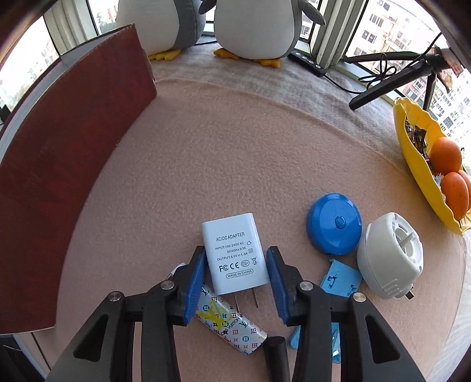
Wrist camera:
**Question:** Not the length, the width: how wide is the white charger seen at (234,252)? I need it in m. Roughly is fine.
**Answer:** 0.03 m, roughly.

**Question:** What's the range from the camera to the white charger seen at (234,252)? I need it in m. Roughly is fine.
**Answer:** 0.11 m, roughly.

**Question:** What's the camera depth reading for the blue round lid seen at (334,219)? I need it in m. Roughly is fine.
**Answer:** Maybe 0.12 m.

